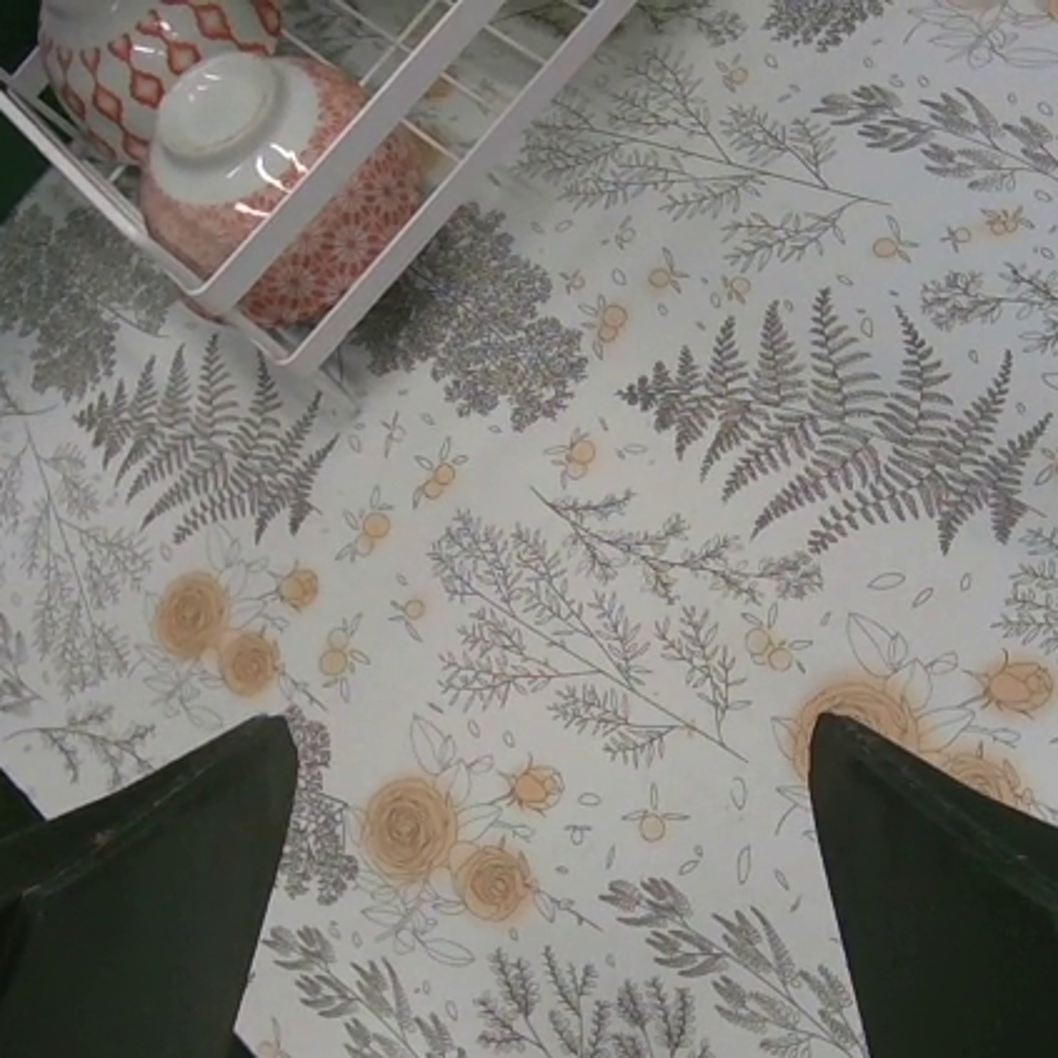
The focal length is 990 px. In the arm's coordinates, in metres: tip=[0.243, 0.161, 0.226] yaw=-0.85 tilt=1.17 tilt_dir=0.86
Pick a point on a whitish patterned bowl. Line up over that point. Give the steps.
Whitish patterned bowl: at (136, 51)
Where the gripper would land: (751, 825)
Gap right in the picture ≈ -0.227 m
Gap up in the picture ≈ 0.318 m
Picture right, in the arm's axes = (cos(yaw), sin(yaw)) = (cos(-0.85), sin(-0.85)) = (0.660, -0.751)
Picture up, in the arm's axes = (-sin(yaw), cos(yaw)) = (0.751, 0.660)
Move = gap right · picture right + gap up · picture up = -0.227 · (0.660, -0.751) + 0.318 · (0.751, 0.660) = (0.089, 0.380) m
New position = tip + move = (0.243, 0.161) + (0.089, 0.380) = (0.332, 0.541) m
Length of the move = √(0.089² + 0.380²) = 0.390 m
Lined up to begin with (within 0.02 m)? 0.390 ≥ 0.02, so no
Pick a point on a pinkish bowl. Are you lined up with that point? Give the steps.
Pinkish bowl: at (271, 151)
Where the gripper would land: (751, 825)
Gap right in the picture ≈ -0.144 m
Gap up in the picture ≈ 0.234 m
Picture right, in the arm's axes = (cos(yaw), sin(yaw)) = (cos(-0.85), sin(-0.85)) = (0.660, -0.751)
Picture up, in the arm's axes = (-sin(yaw), cos(yaw)) = (0.751, 0.660)
Move = gap right · picture right + gap up · picture up = -0.144 · (0.660, -0.751) + 0.234 · (0.751, 0.660) = (0.081, 0.263) m
New position = tip + move = (0.243, 0.161) + (0.081, 0.263) = (0.324, 0.424) m
Length of the move = √(0.081² + 0.263²) = 0.275 m
Lined up (within 0.02 m)? 0.275 ≥ 0.02, so no
